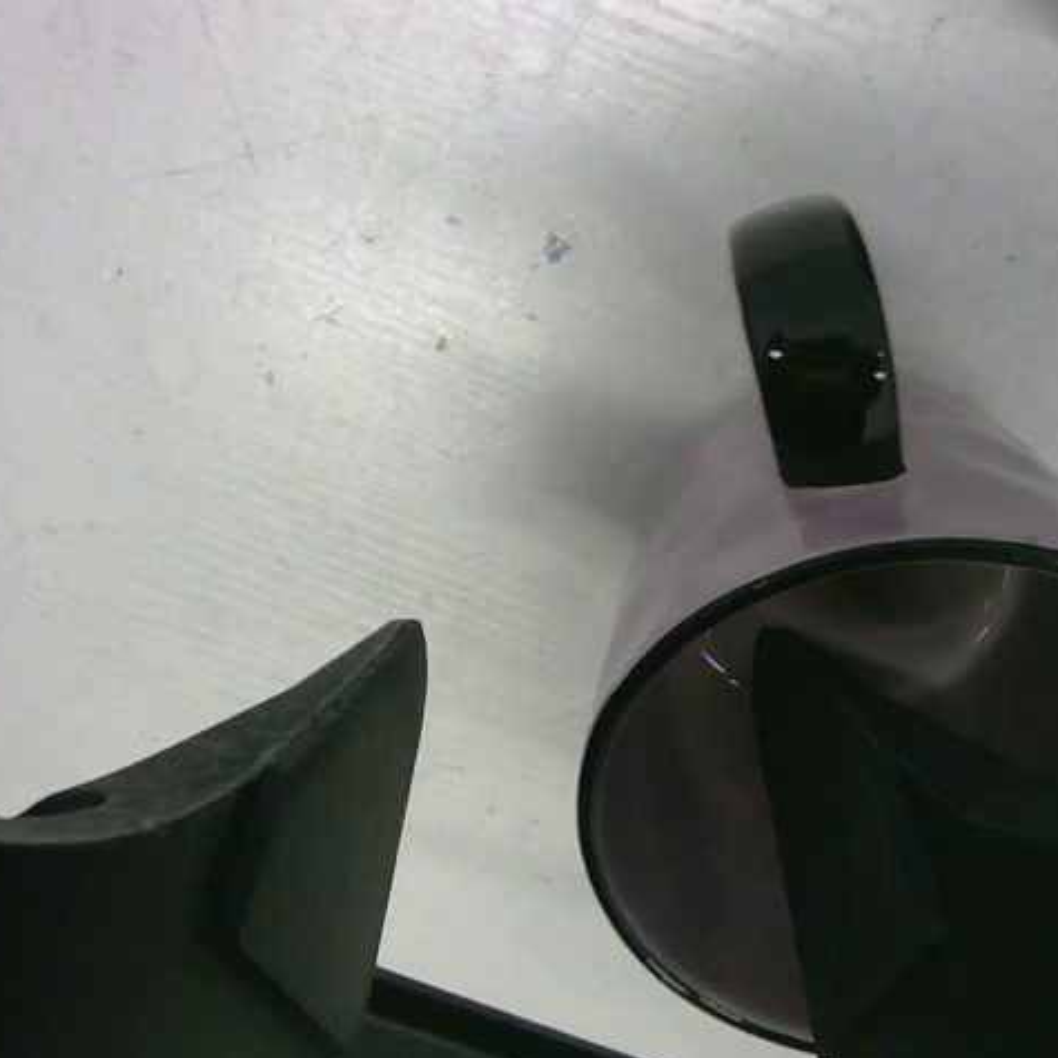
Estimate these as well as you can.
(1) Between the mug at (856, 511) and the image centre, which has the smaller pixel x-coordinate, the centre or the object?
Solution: the centre
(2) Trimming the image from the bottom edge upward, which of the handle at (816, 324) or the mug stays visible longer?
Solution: the handle
